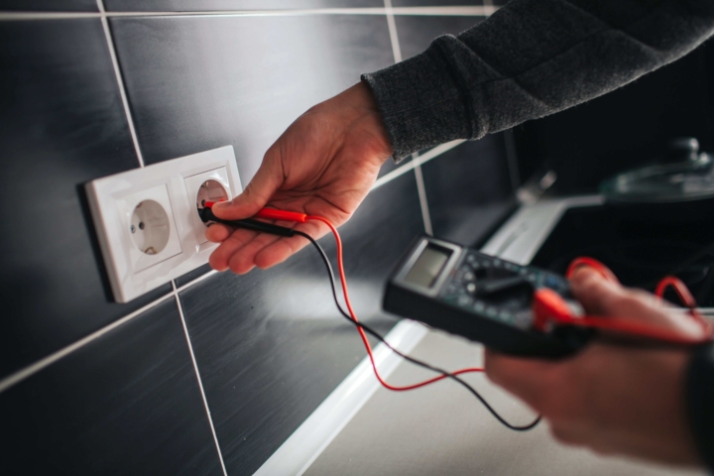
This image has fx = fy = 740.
Of the white outlet faceplate and the surface at <308, 283>, which sits deeper in the scene?
A. the white outlet faceplate B. the surface at <308, 283>
B
Is the surface at <550, 6> or is the surface at <82, 99> the farther one from the camera?
A. the surface at <82, 99> B. the surface at <550, 6>
B
Please give distance of the surface at <308, 283> from the white outlet faceplate at pixel <159, 217>.
A. 8.0 cm B. 18.9 cm C. 12.3 cm D. 5.2 cm
B
what depth is the surface at <257, 352> at
A. 64.5 cm B. 45.0 cm
A
What is the direct line distance between the surface at <550, 6> and the surface at <82, 99>?
A. 23.1 cm B. 38.0 cm
B
